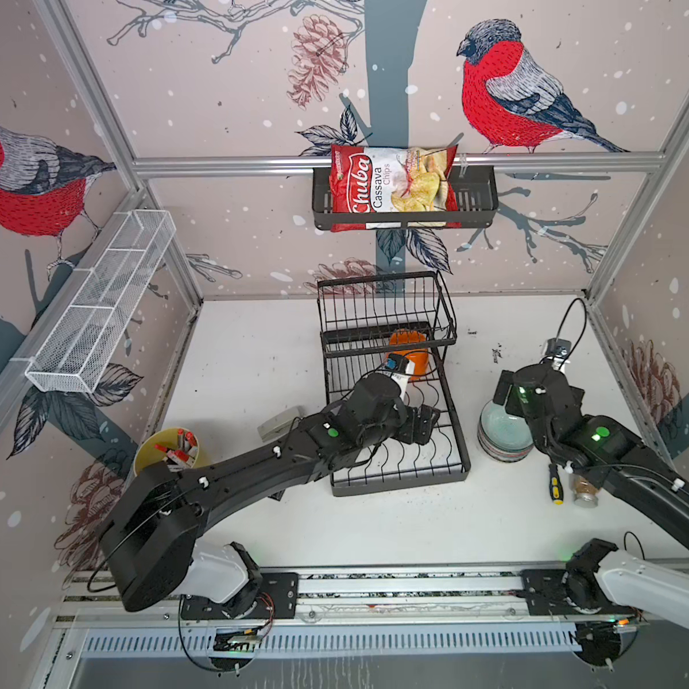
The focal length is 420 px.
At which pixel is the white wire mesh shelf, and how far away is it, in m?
(131, 244), 0.910 m
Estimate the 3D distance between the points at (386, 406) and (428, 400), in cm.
39.6
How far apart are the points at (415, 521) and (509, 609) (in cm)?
21.5
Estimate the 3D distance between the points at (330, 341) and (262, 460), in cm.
58.9
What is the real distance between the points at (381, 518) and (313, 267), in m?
0.698
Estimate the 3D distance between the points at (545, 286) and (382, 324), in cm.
52.8
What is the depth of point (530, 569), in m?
0.768
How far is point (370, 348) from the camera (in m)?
0.794
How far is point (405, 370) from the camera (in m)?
0.726
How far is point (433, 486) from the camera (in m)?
0.868
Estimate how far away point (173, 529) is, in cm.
41.4
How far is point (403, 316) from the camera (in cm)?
92.8
